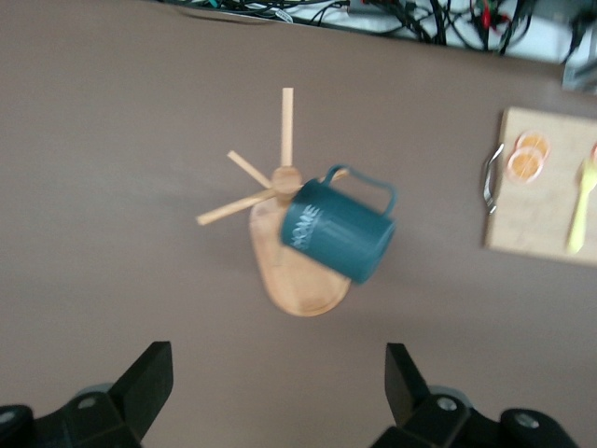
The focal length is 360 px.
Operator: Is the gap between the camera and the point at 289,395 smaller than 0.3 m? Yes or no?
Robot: no
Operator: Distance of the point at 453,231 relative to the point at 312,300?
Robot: It comes to 0.266 m.
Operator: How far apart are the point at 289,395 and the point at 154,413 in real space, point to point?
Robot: My estimate is 0.503 m.
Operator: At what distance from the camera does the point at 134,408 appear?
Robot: It's roughly 0.119 m from the lens.
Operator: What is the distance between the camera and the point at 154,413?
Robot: Close to 0.136 m.
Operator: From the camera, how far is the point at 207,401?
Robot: The depth is 0.587 m.
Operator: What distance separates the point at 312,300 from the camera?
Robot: About 0.588 m.
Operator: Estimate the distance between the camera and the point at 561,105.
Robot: Close to 0.626 m.
